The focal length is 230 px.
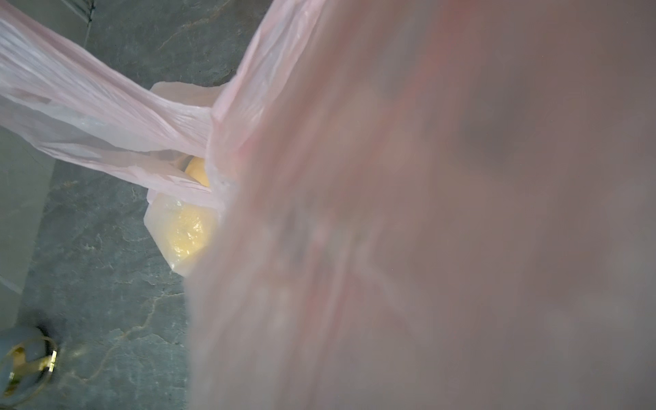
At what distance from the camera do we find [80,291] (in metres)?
0.348

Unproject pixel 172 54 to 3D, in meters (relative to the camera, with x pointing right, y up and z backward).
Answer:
(-0.242, 0.237, -0.385)

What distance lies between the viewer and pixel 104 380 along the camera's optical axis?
31.1 centimetres

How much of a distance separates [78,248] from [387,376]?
1.565 feet

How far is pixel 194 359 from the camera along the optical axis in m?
0.284

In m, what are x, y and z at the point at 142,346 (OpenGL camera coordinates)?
(-0.231, -0.176, -0.305)

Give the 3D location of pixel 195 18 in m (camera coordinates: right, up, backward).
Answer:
(-0.203, 0.294, -0.387)

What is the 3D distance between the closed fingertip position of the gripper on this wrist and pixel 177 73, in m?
0.439

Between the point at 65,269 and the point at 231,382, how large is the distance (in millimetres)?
330

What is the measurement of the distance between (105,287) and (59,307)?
0.092 m

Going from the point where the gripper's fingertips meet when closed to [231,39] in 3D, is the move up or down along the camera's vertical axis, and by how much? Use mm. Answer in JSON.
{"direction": "up", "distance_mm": 293}

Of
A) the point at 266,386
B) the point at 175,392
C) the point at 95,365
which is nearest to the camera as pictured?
the point at 266,386

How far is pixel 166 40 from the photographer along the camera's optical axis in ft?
1.296

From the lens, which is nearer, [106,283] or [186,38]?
[106,283]

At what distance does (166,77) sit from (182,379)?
0.417 meters

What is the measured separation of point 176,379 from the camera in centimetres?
28.6

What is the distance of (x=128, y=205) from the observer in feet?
1.157

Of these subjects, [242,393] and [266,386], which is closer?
[266,386]

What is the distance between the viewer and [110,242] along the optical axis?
0.349 meters

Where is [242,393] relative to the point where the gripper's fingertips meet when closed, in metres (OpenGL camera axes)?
(-0.084, -0.144, -0.160)

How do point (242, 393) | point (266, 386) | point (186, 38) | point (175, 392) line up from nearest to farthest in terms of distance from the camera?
point (266, 386), point (242, 393), point (175, 392), point (186, 38)

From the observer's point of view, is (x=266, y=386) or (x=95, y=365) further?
(x=95, y=365)

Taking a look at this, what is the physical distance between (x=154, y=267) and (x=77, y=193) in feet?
0.694

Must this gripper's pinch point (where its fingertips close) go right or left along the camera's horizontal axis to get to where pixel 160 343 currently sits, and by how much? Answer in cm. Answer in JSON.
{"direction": "left", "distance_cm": 20.6}

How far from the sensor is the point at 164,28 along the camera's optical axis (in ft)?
1.320

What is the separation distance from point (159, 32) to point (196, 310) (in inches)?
17.37

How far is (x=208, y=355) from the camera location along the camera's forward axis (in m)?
0.279
